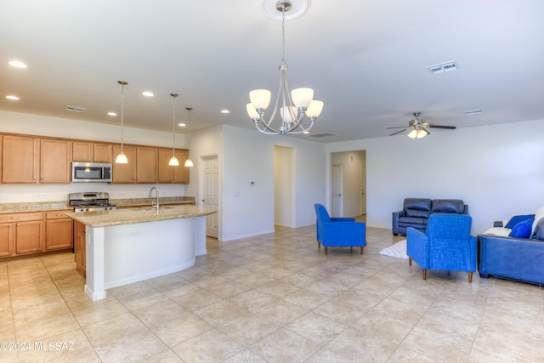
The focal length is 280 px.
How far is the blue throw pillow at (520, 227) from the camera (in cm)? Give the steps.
Edges: (509, 234), (531, 234)
Real size ≈ 30.5 cm
Size in pixels = 531 - 509 = 22 px
Distance = focal length × real size / size in pixels = 280 × 30.5 / 22 = 388.2 cm
